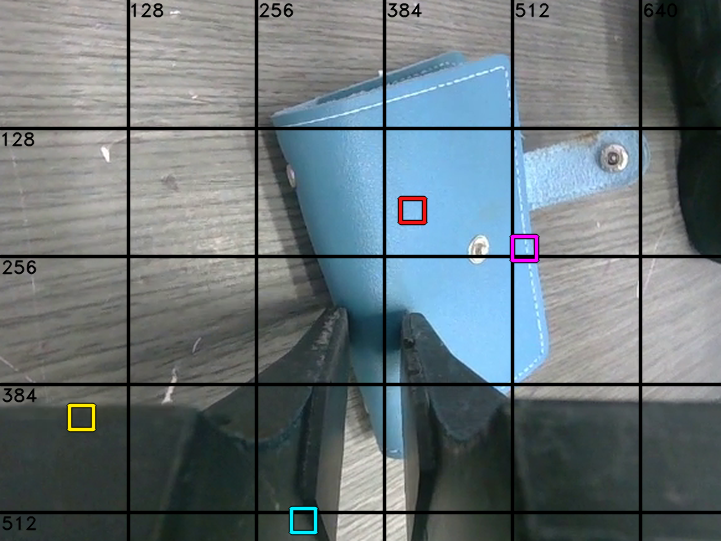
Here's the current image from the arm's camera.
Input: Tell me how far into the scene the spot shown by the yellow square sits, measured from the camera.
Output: The spot shown by the yellow square sits about 3.5 centimeters away.
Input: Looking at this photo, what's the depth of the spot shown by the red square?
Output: The depth is 14.2 centimeters.
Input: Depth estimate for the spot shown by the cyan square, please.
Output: Looks like 7.9 centimeters.
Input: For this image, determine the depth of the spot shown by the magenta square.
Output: Close to 16.8 centimeters.
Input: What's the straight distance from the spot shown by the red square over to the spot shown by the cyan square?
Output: Around 8.5 centimeters, point to point.
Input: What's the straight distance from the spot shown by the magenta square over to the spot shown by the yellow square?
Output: My estimate is 15.1 centimeters.
